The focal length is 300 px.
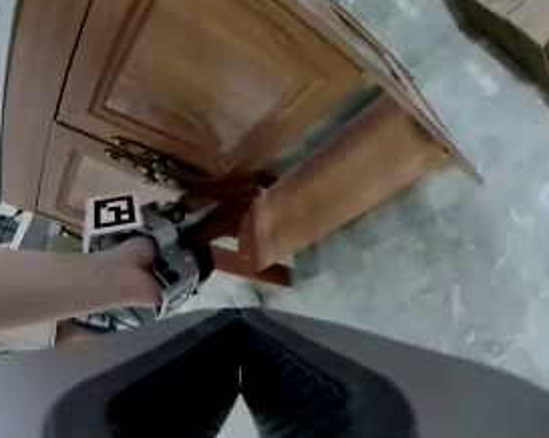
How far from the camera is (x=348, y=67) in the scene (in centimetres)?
28.8

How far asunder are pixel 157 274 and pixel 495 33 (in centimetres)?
69.8

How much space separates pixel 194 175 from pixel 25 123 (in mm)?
244

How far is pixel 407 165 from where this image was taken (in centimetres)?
51.3

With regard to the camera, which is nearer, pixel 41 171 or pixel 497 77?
pixel 41 171

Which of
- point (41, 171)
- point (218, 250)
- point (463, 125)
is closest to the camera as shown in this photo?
point (41, 171)

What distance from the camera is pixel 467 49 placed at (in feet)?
1.87

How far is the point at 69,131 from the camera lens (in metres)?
0.33

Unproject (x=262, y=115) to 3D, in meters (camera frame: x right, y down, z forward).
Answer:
(-0.013, -0.123, 0.344)

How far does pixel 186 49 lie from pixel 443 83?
2.011ft

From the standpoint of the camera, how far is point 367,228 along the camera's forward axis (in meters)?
0.70

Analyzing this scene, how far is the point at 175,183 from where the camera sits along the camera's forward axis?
42.5 centimetres

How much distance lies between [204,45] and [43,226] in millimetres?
1146

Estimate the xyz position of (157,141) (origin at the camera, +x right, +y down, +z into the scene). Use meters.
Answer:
(-0.150, -0.097, 0.361)

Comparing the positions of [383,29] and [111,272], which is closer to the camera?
[111,272]

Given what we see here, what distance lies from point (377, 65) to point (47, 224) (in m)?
1.27

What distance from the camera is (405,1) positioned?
54.0 centimetres

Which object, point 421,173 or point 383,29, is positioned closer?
point 421,173

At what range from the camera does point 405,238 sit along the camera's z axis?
24.44 inches

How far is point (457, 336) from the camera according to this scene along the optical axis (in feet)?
1.61

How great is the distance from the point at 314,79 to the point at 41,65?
0.988 ft

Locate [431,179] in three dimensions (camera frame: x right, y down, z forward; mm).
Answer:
(330, -74, 600)

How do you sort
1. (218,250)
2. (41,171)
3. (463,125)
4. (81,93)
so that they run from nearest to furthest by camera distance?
(81,93) < (41,171) < (463,125) < (218,250)
